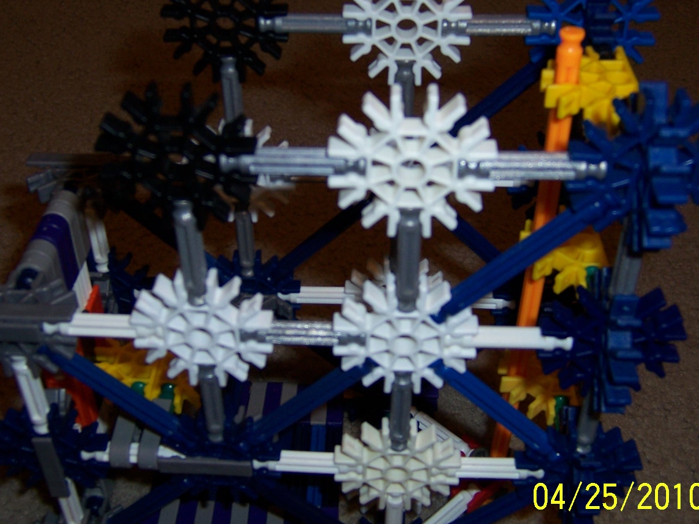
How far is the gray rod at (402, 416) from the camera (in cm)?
23.9
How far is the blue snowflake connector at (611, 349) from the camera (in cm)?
21.8
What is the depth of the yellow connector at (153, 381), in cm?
29.7
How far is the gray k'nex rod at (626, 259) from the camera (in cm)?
20.4
